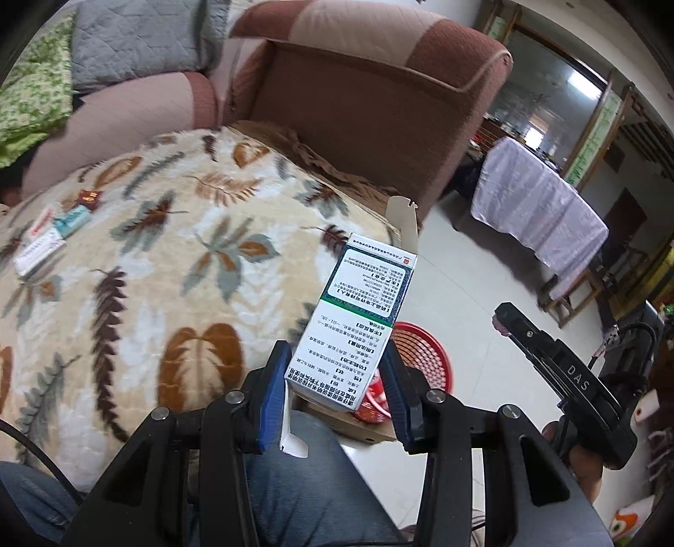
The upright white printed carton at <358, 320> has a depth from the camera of 10.6 centimeters.
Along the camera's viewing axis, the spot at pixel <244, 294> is 32.8 centimeters out.
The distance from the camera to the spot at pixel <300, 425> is 25.5 centimeters.
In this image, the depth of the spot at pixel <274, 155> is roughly 63.0 centimeters.
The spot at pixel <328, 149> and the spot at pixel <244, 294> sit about 52.4 centimeters from each other.
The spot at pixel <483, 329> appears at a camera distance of 106.4 centimeters.
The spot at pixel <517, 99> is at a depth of 180.2 centimeters.
